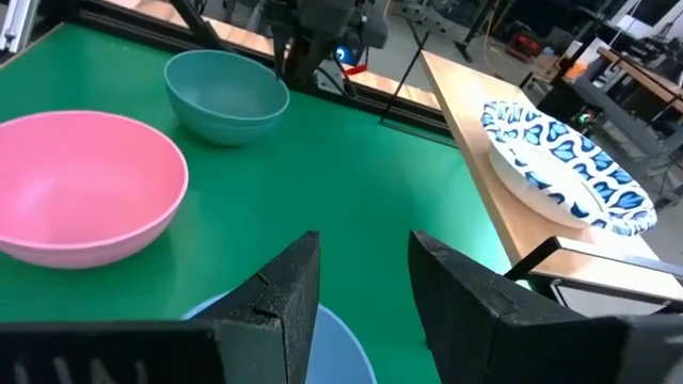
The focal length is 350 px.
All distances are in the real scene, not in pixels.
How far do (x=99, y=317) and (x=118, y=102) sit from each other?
29.3 cm

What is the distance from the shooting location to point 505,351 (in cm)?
5.9

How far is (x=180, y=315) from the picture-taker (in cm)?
29.0

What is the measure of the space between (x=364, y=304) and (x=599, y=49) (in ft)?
13.571

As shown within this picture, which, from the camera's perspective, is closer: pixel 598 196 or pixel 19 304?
pixel 19 304

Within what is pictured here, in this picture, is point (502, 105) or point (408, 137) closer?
point (502, 105)

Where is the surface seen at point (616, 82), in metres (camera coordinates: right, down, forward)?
(2.584, -1.024, 3.229)

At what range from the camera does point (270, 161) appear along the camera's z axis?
1.540ft

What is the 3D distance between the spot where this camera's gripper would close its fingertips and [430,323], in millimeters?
28

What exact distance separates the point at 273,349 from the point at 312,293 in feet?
0.117

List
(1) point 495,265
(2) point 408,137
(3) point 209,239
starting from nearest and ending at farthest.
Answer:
1. (3) point 209,239
2. (1) point 495,265
3. (2) point 408,137

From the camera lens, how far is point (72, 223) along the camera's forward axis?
0.302 metres

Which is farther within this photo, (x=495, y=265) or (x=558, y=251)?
(x=495, y=265)

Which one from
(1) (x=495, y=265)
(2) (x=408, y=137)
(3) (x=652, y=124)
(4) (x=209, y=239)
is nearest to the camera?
(4) (x=209, y=239)

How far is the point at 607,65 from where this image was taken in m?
3.299

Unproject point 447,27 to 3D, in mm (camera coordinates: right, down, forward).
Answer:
(1368, -2105, 4426)

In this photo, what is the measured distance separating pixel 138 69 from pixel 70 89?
0.100 metres

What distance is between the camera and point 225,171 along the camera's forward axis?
42.7 centimetres

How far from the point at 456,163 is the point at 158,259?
522 millimetres

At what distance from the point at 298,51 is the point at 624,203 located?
19.05 inches

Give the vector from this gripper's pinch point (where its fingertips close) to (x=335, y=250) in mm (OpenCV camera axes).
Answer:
(-16, 48, 293)

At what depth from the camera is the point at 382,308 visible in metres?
0.368

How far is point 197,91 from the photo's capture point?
0.489 meters

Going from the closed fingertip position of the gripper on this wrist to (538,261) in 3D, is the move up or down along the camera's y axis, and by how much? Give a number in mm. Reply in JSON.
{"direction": "down", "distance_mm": 33}

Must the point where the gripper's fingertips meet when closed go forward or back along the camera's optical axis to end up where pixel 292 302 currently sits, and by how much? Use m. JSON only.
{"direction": "back", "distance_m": 0.045}

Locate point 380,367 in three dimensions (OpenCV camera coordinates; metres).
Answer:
(0.037, 0.163, 0.322)

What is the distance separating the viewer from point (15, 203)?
0.282 meters
